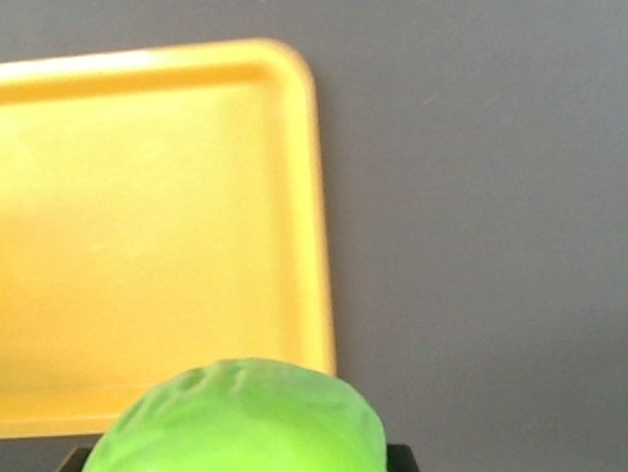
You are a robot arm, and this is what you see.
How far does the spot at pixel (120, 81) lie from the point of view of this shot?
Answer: Approx. 45 cm
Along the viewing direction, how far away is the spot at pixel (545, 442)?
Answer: Approx. 50 cm
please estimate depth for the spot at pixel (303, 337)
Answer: Approx. 46 cm
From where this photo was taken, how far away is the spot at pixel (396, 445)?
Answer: Approx. 15 cm
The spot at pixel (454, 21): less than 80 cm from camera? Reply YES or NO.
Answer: YES
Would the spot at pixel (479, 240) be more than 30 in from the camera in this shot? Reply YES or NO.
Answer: NO
